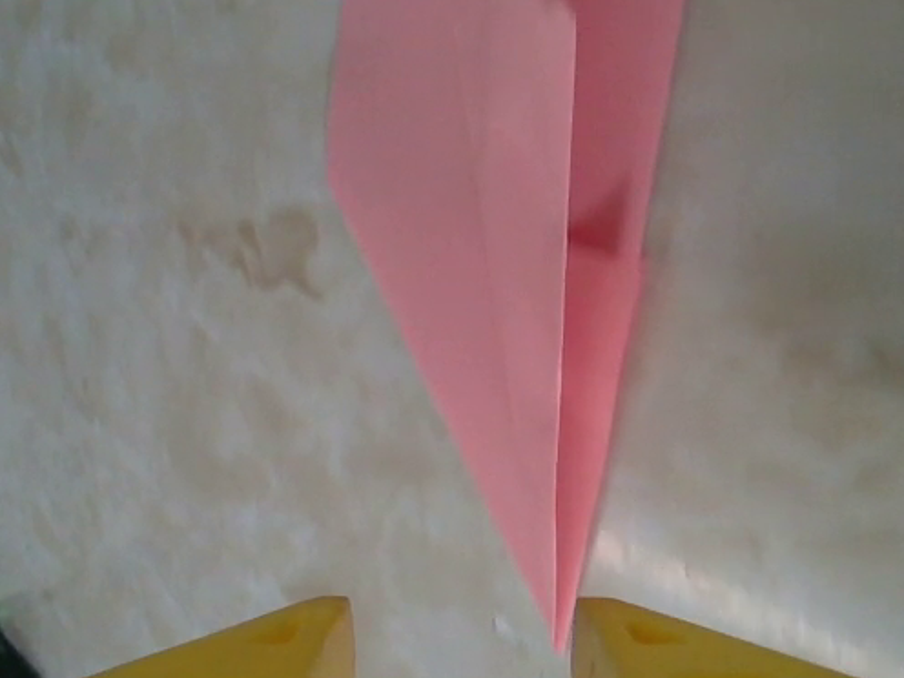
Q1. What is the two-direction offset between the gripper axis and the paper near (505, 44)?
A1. 0.4 inches right; 2.6 inches up

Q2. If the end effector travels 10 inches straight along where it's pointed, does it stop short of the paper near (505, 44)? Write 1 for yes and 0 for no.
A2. 0

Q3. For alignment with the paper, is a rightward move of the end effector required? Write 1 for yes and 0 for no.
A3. 1

